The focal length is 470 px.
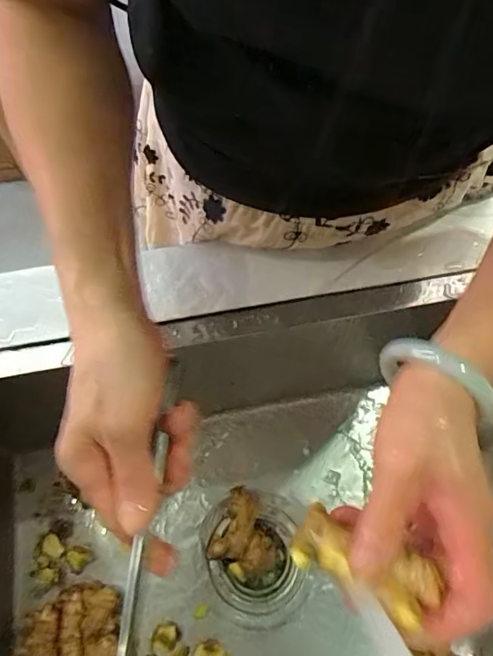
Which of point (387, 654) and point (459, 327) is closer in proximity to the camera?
point (459, 327)

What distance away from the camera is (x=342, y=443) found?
574 mm

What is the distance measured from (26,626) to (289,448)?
33.4 cm

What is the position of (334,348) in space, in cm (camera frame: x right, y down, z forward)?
(11.7, 2.7, 62.4)

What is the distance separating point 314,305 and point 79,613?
0.394m

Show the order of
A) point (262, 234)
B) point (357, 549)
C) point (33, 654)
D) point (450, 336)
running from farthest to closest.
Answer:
point (33, 654) > point (262, 234) > point (450, 336) > point (357, 549)

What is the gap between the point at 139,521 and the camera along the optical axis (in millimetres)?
239

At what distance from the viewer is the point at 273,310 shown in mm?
414

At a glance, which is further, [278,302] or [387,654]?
[387,654]

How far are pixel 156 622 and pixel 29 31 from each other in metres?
0.540

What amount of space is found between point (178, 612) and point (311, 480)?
202 millimetres

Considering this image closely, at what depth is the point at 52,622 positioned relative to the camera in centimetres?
47.5

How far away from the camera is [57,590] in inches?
20.12

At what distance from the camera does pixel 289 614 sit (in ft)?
1.658

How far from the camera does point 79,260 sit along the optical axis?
0.835ft

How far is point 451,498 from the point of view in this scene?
225mm

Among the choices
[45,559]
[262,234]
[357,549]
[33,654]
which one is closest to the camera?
[357,549]

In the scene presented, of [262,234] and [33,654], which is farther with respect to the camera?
[33,654]

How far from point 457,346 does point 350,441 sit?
323mm

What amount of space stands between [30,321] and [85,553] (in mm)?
272

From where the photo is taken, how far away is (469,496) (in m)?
0.227

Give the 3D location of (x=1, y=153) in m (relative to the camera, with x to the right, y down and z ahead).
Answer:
(-0.787, -0.562, 1.509)

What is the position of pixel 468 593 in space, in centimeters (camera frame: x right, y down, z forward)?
(10.1, 12.1, 21.4)
